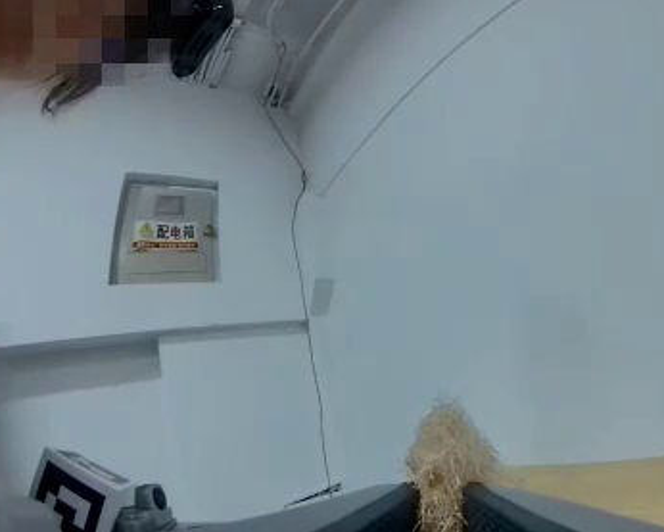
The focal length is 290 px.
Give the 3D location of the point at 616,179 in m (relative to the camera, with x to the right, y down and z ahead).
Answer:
(0.587, -0.239, 0.443)

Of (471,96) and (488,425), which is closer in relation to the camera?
(488,425)

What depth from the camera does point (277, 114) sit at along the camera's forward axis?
7.022 feet

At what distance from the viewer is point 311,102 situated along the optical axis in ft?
6.31

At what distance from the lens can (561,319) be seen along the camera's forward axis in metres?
0.52

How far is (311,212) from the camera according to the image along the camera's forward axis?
1709 mm

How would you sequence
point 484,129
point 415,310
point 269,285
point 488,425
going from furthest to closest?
point 269,285 → point 415,310 → point 484,129 → point 488,425

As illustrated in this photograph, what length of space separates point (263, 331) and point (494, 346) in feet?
3.52

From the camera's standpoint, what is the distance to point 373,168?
1.27 m

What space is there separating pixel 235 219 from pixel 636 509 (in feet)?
6.08

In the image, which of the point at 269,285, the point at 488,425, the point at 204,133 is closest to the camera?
the point at 488,425

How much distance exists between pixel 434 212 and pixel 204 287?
1062 millimetres

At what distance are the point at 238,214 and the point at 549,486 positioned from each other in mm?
1753

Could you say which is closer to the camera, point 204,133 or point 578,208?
point 578,208

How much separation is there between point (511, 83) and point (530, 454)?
3.542ft

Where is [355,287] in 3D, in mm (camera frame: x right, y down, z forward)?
(100, 89, 1277)

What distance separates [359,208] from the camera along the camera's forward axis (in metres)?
1.32

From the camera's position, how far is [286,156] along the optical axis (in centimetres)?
197.5

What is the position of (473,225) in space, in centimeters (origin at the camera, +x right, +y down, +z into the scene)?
(39.7, -13.3, 78.8)

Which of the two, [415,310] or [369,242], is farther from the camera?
[369,242]

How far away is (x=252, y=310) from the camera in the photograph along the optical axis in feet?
4.70

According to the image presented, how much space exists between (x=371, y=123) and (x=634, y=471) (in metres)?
1.56

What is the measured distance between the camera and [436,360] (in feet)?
2.79
